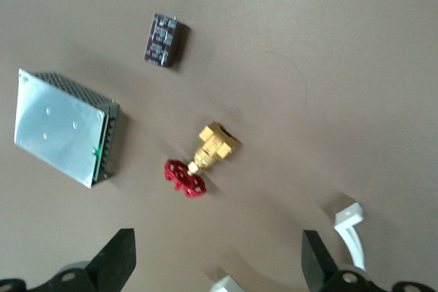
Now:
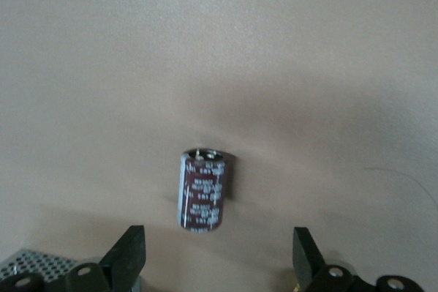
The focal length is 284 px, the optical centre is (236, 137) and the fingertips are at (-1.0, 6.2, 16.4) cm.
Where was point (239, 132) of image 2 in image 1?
[196, 10]
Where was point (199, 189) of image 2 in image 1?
[157, 33]
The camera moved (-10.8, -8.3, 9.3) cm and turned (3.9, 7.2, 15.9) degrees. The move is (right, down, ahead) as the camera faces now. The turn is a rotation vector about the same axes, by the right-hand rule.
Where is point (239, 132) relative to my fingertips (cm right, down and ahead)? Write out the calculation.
Match in image 1: (196, 10)
Lens distortion: small
Without the rotation = (196, 10) rotated by (-3.9, -7.2, -15.9) degrees = (129, 49)
Disparity in x = 129 − 239 = -110 px
Pixels from centre = 129 − 236 = -107 px
Depth = (focal length × move right − pixels from centre × move ahead) ÷ disparity = (284 × (-10.8) − (-107) × 9.3) ÷ (-110) = (-3067.2 − (-995.1)) ÷ (-110) = -2072.1 ÷ (-110) = 18.8 cm
Right of the camera = (x − centre x) × depth ÷ focal length = (239 − 236) × 18.8 ÷ 284 = 0.2 cm
Down from the camera = (y − centre y) × depth ÷ focal length = (132 − 137) × 18.8 ÷ 284 = -0.3 cm
From the fingertips = (right, down, depth) − fingertips = (0.2, -0.3, 18.8) − (-1.0, 6.2, 16.4) = (1.2, -6.5, 2.4) cm
Between the fingers? no
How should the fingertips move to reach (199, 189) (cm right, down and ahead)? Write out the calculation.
Match in image 1: (157, 33)
Lens distortion: small
Without the rotation = (157, 33) rotated by (-3.9, -7.2, -15.9) degrees = (95, 81)
Disparity in y = 81 − 189 = -108 px
Pixels from centre = 81 − 137 = -56 px
Depth = (focal length × move down − pixels from centre × move ahead) ÷ disparity = (284 × (-8.3) − (-56) × 9.3) ÷ (-108) = (-2357.2 − (-520.8)) ÷ (-108) = -1836.4 ÷ (-108) = 17.0 cm
Right of the camera = (x − centre x) × depth ÷ focal length = (199 − 236) × 17.0 ÷ 284 = -2.2 cm
Down from the camera = (y − centre y) × depth ÷ focal length = (189 − 137) × 17.0 ÷ 284 = 3.1 cm
From the fingertips = (right, down, depth) − fingertips = (-2.2, 3.1, 17.0) − (-1.0, 6.2, 16.4) = (-1.2, -3.1, 0.6) cm
Between the fingers? no
